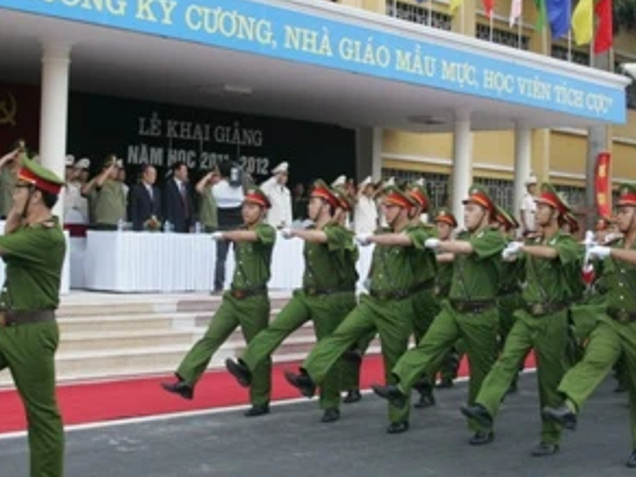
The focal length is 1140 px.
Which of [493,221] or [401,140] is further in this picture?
[401,140]

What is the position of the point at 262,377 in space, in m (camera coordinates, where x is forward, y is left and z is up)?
(9.48, 0.46, -1.15)

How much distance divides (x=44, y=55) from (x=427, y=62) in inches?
232

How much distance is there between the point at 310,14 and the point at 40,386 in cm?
1001

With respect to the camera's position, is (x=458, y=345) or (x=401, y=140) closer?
(x=458, y=345)

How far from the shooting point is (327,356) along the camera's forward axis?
9016mm

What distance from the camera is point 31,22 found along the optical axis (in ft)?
42.9

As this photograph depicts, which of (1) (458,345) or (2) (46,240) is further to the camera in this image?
(1) (458,345)

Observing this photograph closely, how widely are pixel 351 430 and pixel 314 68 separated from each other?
316 inches

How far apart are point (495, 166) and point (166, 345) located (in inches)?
567

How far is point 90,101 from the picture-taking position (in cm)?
1841

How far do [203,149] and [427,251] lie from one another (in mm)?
10945

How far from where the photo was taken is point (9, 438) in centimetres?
826

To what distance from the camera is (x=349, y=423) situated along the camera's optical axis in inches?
362

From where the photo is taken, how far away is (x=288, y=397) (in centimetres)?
1066

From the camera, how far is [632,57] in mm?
29445

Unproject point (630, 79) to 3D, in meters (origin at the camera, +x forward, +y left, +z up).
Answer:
(22.33, -6.22, 3.17)

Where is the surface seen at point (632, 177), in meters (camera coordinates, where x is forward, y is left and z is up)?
(29.69, -8.32, 1.61)

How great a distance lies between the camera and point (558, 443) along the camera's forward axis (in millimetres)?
8259

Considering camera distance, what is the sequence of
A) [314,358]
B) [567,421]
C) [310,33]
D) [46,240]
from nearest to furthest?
1. [46,240]
2. [567,421]
3. [314,358]
4. [310,33]

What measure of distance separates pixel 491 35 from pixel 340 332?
14785mm

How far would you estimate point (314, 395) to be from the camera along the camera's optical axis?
995 centimetres

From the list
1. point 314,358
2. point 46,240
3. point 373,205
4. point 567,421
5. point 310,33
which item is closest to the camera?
point 46,240
